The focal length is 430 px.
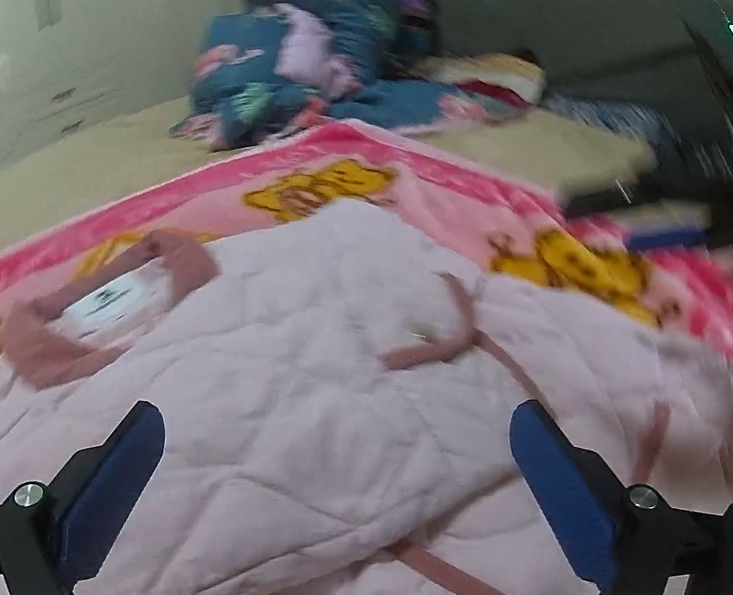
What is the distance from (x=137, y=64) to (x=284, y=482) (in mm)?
2728

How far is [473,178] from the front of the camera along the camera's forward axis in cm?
62.8

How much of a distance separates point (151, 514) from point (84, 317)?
269mm

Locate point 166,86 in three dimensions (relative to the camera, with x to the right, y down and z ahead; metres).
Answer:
(-1.252, -1.351, 2.246)

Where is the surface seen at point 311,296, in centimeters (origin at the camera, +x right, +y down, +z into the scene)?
(-4.0, -0.1, 30.4)

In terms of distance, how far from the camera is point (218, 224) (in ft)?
1.760

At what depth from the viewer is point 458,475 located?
215mm

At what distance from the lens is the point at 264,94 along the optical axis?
83.0 centimetres

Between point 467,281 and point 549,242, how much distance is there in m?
0.169

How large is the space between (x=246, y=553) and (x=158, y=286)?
1.003 feet

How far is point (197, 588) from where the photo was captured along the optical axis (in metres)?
0.149

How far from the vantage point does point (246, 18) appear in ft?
3.198

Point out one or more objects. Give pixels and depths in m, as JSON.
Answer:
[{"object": "pale pink quilted jacket", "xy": [307, 403], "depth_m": 0.234}, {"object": "pink bear blanket", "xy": [460, 182], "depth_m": 0.615}]

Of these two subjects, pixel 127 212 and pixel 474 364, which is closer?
pixel 474 364

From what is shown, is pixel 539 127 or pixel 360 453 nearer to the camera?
pixel 360 453

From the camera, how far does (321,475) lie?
0.652 feet

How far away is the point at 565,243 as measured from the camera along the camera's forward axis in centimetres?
45.7

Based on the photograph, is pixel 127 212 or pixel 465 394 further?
pixel 127 212
